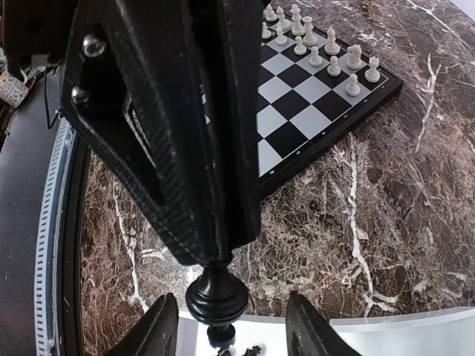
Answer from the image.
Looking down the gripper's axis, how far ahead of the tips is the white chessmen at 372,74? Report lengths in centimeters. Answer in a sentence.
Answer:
In the pointing direction, the distance still to close between the jaws and the white chessmen at 372,74 is 20 cm.
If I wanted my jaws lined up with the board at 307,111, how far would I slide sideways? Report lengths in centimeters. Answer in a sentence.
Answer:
Lining my fingers up with the board at 307,111 takes a sideways move of 8 cm right.
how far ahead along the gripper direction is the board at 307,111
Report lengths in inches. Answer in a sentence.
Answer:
Moving straight along its axis, the tool tip reaches the level of the board at 307,111 after 8 in.
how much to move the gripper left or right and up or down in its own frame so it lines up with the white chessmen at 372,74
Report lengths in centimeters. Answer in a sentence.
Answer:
The sideways and vertical offset from the gripper's axis to the white chessmen at 372,74 is 16 cm right and 9 cm up.
